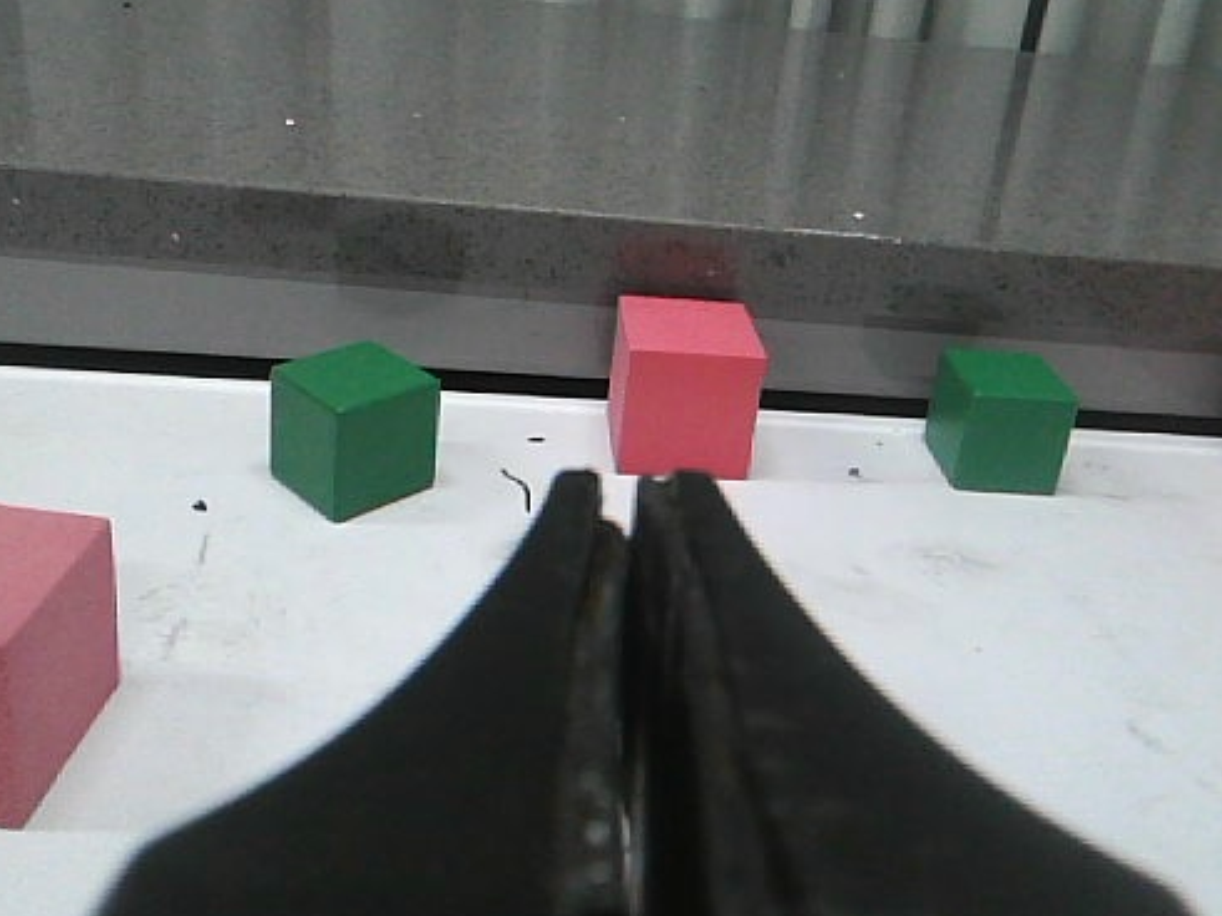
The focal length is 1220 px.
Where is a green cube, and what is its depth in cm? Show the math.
Pixel: (354, 411)
Edge pixels: (352, 516), (357, 345)
Size in the image = √((357 − 352)² + (516 − 345)²) = 171 px
Physical size ≈ 6.9 cm
Depth = focal length × physical size ÷ size in the image = 1220 × 6.9 ÷ 171 = 49.2 cm
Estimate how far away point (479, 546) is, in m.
0.47
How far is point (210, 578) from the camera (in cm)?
43.1
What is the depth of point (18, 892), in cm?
30.3
